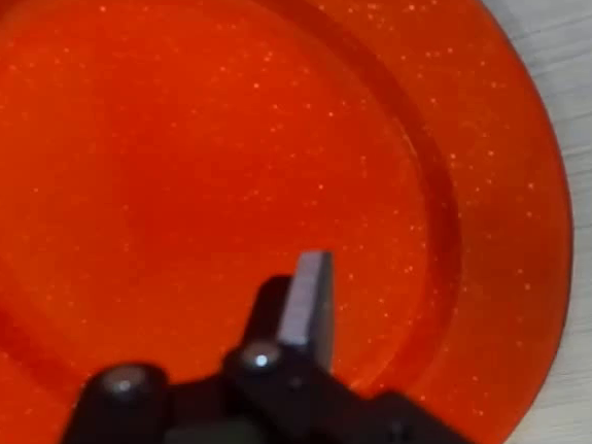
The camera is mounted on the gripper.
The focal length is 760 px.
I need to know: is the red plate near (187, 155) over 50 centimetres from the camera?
No.
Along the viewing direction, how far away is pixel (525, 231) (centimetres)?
22.0 centimetres.
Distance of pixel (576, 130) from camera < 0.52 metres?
Yes.
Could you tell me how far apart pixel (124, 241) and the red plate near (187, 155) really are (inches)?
1.8 inches.
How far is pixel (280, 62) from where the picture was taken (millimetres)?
232 millimetres.
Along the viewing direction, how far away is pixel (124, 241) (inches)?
11.1 inches.
